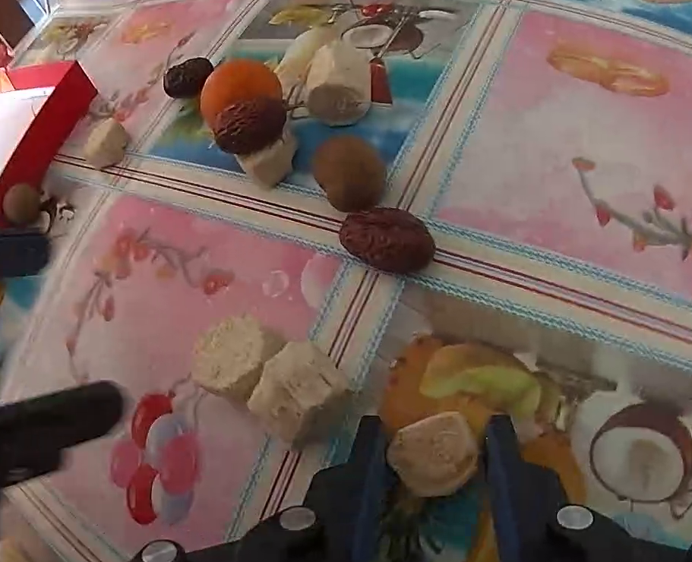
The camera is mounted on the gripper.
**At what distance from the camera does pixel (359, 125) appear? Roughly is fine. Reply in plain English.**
The camera sees pixel (359, 125) at a depth of 179 millimetres.

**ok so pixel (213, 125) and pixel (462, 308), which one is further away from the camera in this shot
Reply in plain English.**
Between pixel (462, 308) and pixel (213, 125), the one that lies farther from the camera is pixel (213, 125).

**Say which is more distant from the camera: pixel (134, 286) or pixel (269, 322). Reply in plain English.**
Looking at pixel (134, 286) and pixel (269, 322), the one further back is pixel (134, 286).

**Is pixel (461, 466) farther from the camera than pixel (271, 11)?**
no

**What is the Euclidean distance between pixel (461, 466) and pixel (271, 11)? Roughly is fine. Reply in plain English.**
Straight-line distance, pixel (461, 466) to pixel (271, 11): 250 millimetres.

